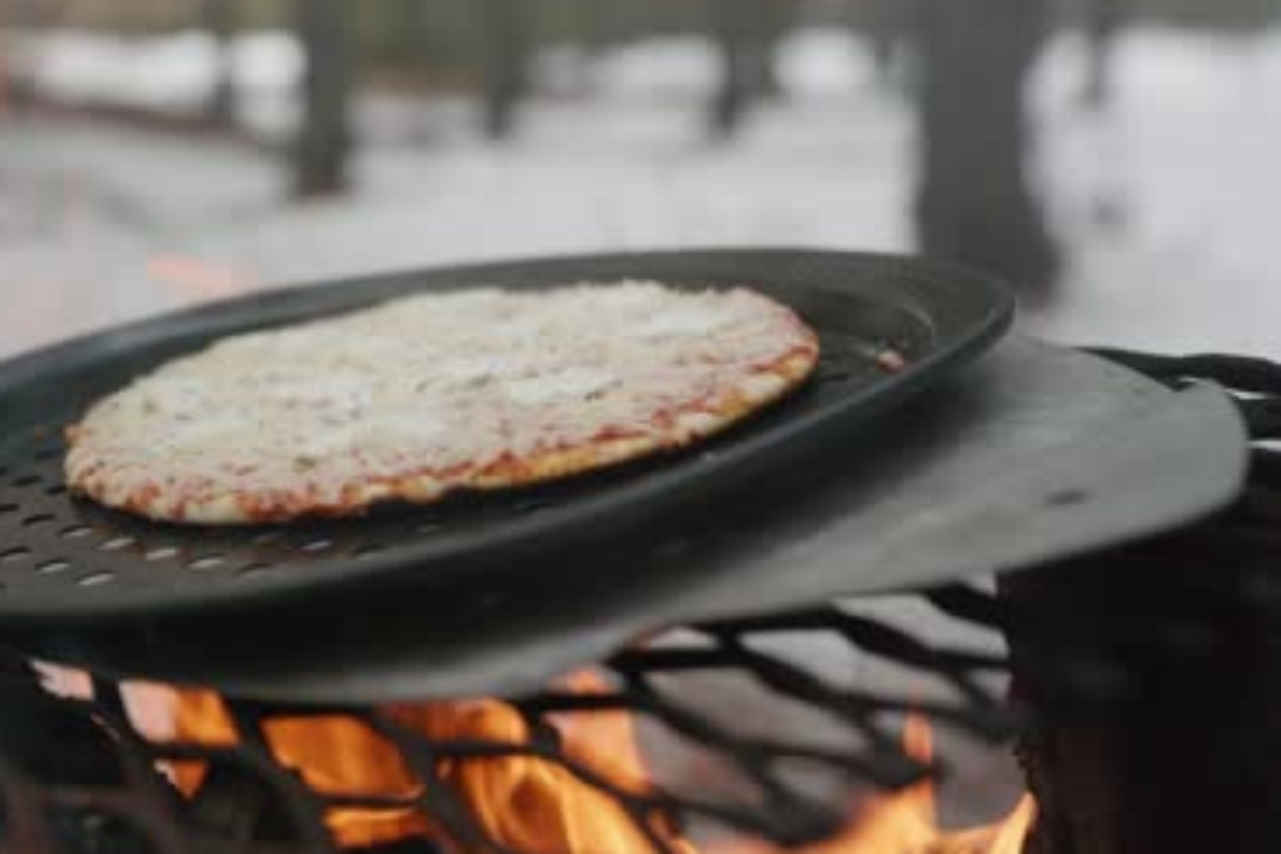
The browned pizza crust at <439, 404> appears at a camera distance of 55.0 centimeters.
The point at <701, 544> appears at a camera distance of 44.7 centimeters.
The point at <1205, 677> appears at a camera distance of 47.6 centimeters.
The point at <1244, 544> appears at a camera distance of 47.9 centimeters.
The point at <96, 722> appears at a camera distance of 48.2 centimeters.
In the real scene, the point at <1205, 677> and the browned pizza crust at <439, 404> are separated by 20.4 centimeters, point to point.
